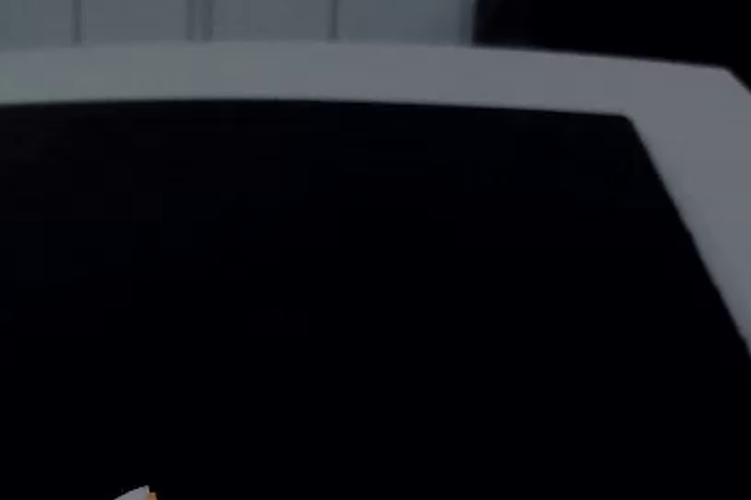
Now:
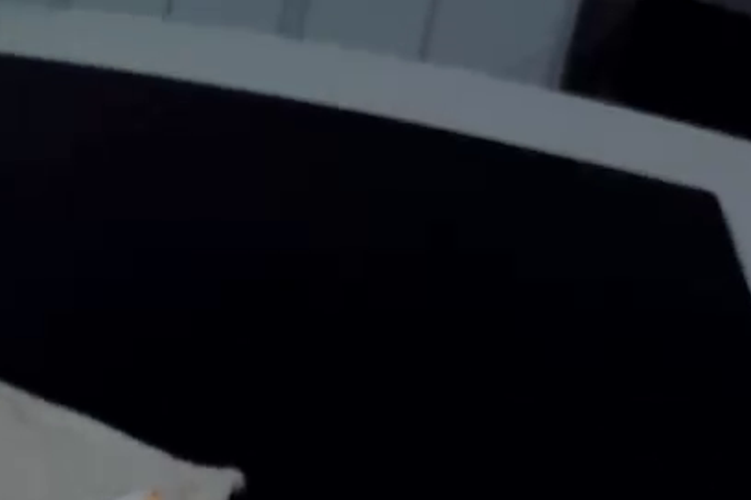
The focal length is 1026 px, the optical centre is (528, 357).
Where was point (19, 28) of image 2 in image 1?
out of view
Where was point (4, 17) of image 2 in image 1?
out of view
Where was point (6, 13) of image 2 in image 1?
out of view
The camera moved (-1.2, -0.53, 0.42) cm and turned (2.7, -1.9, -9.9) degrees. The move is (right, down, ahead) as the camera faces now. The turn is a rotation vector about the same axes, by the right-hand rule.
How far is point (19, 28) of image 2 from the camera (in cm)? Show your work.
Match in image 1: out of view, so can't triangulate
Depth by eye ≈ 95.2 cm
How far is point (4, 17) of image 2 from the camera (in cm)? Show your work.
Match in image 1: out of view, so can't triangulate
Depth by eye ≈ 99.0 cm
